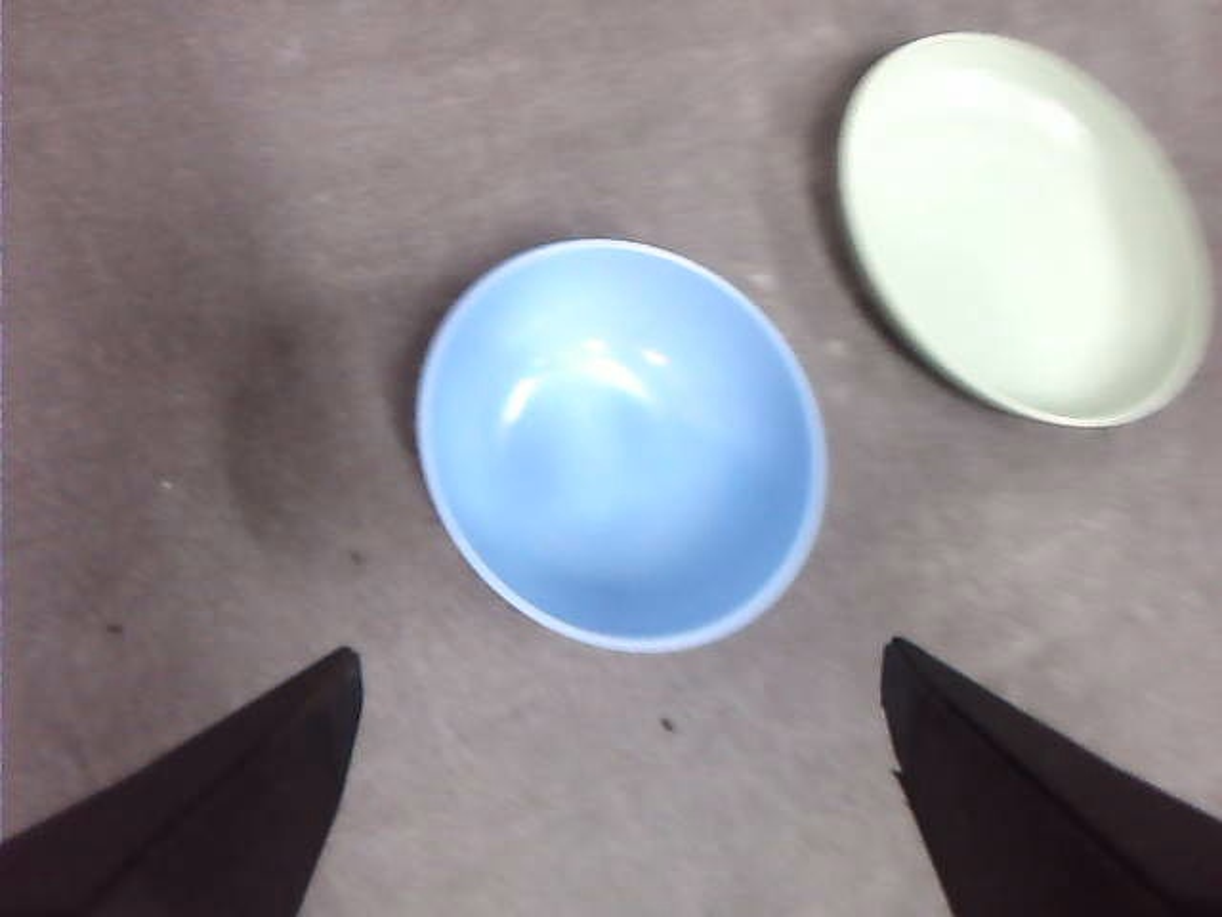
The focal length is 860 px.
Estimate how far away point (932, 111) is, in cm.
42.6
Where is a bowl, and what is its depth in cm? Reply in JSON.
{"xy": [623, 444], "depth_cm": 32.8}
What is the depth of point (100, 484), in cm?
27.8
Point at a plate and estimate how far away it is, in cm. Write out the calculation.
Location: (1026, 226)
Opposite edges: (864, 74), (1180, 390)
Size in the image = √((1180 − 864)² + (390 − 74)²) = 447 px
Physical size ≈ 20.6 cm
Distance = focal length × physical size ÷ size in the image = 860 × 20.6 ÷ 447 = 39.6 cm
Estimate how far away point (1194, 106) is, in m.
0.502
